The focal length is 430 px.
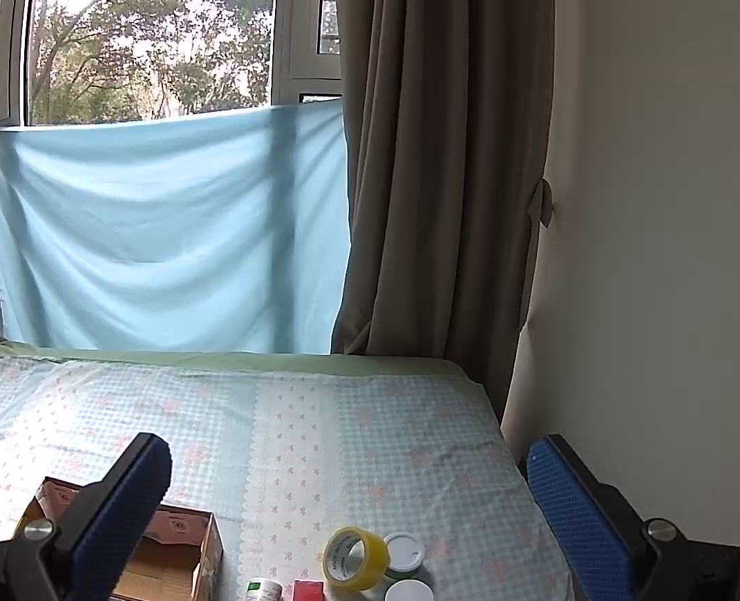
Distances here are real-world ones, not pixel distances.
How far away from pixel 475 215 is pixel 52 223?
4.112 ft

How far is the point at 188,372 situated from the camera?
0.96 m

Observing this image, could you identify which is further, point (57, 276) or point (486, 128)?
point (57, 276)

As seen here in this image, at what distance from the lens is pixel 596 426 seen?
2.417 feet

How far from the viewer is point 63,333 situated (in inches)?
47.41

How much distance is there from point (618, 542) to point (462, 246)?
999mm

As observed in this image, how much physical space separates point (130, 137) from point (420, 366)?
1027 millimetres

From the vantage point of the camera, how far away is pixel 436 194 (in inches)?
37.50

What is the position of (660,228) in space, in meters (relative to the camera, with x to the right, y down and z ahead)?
(0.494, -0.127, 0.590)

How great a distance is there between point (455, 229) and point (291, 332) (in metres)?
0.61

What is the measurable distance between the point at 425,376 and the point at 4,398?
1102 millimetres

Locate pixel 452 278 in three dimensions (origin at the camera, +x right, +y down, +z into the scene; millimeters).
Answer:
(206, -57, 1048)

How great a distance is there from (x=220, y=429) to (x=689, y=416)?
2.842 ft

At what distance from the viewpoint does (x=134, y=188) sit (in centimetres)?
105.7

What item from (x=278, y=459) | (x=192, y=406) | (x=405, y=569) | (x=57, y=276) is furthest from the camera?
(x=57, y=276)

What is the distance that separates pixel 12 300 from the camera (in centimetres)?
113.3

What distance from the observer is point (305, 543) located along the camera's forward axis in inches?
23.42

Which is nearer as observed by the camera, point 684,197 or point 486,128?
point 684,197

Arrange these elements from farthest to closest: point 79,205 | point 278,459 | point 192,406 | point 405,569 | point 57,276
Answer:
point 57,276, point 79,205, point 192,406, point 278,459, point 405,569

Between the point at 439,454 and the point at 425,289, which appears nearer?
the point at 439,454

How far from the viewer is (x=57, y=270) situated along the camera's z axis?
1114mm

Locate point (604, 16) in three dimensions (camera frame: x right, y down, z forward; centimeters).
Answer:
(49.7, -59.8, 63.6)

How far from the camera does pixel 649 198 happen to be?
24.01 inches
